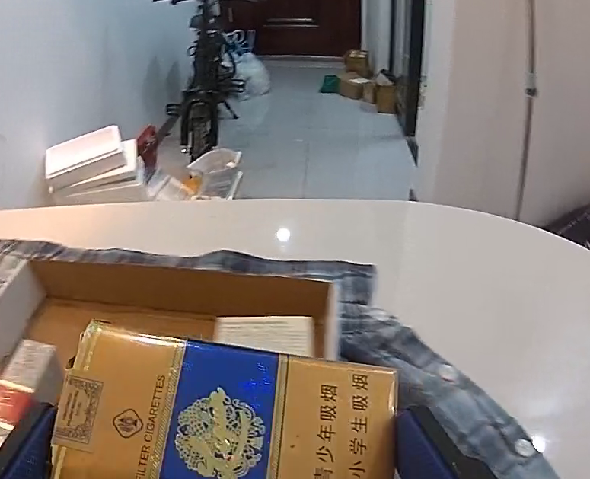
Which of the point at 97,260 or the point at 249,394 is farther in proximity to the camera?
the point at 97,260

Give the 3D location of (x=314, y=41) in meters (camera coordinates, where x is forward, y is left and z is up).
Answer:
(3.818, -0.208, 1.715)

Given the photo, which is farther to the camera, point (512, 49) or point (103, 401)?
point (512, 49)

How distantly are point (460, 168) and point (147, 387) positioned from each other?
5.001ft

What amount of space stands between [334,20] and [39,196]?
317.0cm

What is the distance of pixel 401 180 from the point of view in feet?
6.958

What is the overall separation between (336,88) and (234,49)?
797 mm

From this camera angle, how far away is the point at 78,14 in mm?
1461

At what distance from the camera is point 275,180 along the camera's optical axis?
2098 millimetres

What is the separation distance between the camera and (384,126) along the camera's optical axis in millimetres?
2647

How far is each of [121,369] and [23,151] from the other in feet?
4.525

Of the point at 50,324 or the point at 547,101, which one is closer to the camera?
the point at 50,324

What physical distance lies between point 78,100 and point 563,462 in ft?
5.710

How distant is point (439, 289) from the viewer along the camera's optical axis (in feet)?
1.249

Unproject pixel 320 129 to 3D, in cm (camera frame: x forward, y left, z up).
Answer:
(259.7, -15.5, 61.7)

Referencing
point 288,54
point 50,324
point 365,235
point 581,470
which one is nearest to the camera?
point 581,470

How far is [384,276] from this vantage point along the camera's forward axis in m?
0.393

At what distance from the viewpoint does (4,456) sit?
0.241 feet

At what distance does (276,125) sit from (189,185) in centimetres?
110.1

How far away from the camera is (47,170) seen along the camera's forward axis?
1.262 metres

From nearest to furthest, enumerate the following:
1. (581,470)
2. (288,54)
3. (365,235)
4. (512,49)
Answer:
1. (581,470)
2. (365,235)
3. (512,49)
4. (288,54)

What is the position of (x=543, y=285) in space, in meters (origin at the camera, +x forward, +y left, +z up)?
(0.388, -0.232, -0.036)

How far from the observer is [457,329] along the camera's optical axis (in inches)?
13.53
